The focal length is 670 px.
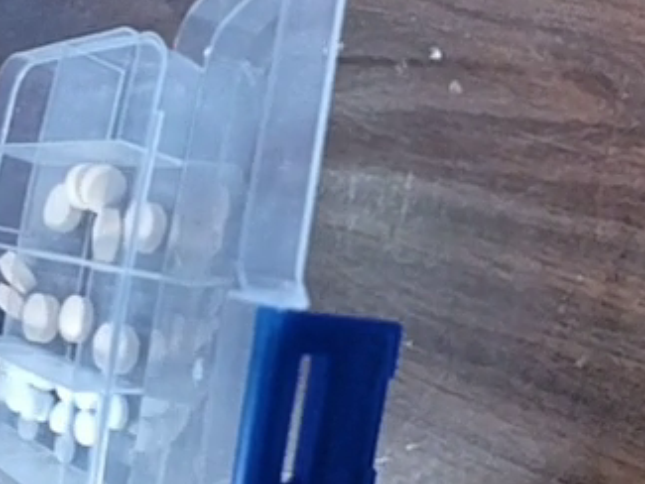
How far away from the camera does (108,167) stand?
0.484 feet

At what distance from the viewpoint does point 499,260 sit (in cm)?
10.2

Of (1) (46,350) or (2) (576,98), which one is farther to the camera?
(1) (46,350)

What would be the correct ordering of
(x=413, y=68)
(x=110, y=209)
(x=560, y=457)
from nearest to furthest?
(x=560, y=457), (x=413, y=68), (x=110, y=209)

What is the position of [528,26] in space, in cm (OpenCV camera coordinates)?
(3.4, -3.6, 10.5)

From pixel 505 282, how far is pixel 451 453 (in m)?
0.028

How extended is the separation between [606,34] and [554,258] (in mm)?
37

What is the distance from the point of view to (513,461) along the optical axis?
0.311ft

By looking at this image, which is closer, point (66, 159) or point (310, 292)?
point (310, 292)

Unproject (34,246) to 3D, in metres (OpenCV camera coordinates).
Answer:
(-0.074, 0.001, 0.163)

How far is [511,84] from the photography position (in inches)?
4.16

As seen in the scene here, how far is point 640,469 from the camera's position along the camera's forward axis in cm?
8.4

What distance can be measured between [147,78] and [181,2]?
0.083 feet

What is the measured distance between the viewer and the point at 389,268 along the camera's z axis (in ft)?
0.369

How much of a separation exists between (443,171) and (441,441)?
44mm

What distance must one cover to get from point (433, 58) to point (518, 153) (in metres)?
0.024

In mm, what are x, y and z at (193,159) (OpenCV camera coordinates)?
(-25, -16, 128)

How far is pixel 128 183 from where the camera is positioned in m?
0.145

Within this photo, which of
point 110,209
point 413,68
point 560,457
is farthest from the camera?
point 110,209

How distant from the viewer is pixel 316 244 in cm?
12.1

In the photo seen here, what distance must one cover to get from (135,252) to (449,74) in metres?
0.070

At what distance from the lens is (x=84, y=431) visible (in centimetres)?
14.1

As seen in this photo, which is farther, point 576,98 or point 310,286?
point 310,286
